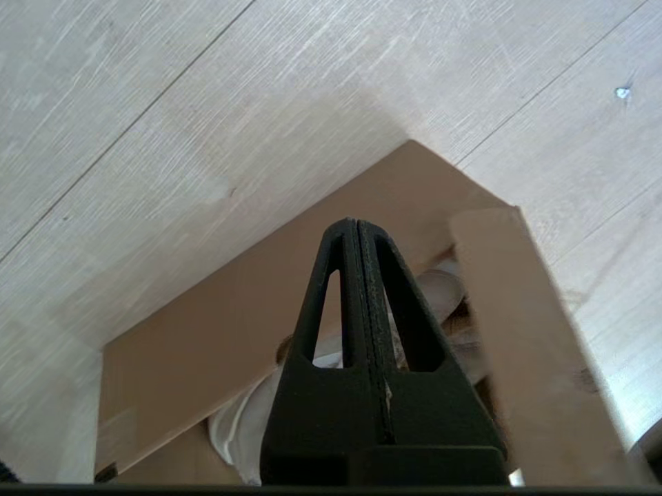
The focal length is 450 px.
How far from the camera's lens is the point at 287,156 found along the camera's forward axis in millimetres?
317

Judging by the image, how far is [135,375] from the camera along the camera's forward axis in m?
0.32

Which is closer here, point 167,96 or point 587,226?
point 167,96

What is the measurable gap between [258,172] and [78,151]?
11.4 cm

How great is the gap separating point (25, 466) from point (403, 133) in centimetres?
42.9

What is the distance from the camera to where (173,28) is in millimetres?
256

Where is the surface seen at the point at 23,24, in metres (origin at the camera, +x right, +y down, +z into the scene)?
(-0.162, -0.118, 0.231)

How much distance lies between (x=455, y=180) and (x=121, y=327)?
279 mm

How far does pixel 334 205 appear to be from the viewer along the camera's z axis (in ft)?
1.11

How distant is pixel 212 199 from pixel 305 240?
0.07 meters

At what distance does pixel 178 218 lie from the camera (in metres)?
0.32

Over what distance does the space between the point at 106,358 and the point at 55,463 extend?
138mm

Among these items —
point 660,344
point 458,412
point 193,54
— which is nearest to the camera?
point 458,412

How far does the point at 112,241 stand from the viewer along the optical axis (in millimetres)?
315

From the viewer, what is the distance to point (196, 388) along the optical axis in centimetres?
28.3

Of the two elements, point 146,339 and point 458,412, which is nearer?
point 458,412

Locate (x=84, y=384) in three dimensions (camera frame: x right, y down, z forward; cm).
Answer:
(-20.9, 11.6, 37.0)

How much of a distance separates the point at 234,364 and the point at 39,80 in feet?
0.66

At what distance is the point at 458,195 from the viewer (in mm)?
287

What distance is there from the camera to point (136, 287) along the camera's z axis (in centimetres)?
34.1

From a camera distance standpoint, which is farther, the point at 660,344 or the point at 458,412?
the point at 660,344

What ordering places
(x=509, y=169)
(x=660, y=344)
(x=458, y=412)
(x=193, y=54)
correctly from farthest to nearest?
(x=660, y=344) > (x=509, y=169) > (x=193, y=54) > (x=458, y=412)

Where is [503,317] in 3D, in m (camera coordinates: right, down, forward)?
(0.086, 0.035, 0.226)
